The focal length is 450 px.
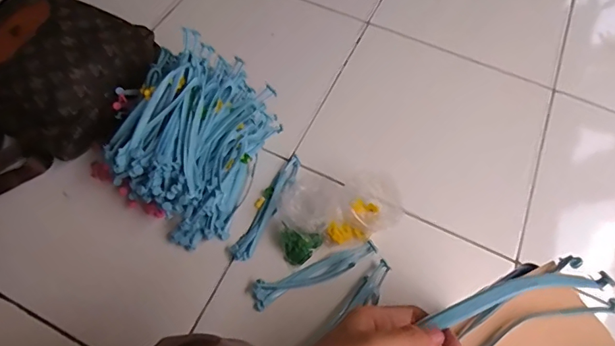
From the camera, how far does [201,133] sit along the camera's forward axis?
2.110ft

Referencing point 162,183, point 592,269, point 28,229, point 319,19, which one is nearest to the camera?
point 162,183

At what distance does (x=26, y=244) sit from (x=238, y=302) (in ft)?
1.15

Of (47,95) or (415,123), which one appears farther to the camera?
(415,123)

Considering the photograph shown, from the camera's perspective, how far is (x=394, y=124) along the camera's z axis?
911 mm

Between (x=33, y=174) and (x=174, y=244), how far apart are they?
0.26 meters

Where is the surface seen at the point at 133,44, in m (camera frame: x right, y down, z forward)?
(-0.289, -0.214, 0.728)

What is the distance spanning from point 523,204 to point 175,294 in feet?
1.96

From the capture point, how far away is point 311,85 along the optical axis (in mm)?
851

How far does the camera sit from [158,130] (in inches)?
24.54

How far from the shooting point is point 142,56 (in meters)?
0.74

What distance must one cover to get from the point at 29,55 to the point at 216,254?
0.42 m

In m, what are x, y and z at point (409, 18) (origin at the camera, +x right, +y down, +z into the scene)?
(0.233, -0.356, 1.043)

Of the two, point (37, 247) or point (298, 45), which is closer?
point (37, 247)

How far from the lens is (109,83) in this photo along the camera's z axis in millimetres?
680

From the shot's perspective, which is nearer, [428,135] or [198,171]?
[198,171]

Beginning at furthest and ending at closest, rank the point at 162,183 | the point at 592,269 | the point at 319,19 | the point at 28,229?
1. the point at 319,19
2. the point at 592,269
3. the point at 28,229
4. the point at 162,183

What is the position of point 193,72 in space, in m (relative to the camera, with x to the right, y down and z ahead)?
(-0.162, -0.142, 0.627)

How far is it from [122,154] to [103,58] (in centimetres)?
18.1

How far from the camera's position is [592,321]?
0.44 metres

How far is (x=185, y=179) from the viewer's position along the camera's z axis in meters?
0.61

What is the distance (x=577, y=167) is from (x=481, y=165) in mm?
168

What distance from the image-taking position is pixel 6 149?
0.70 metres
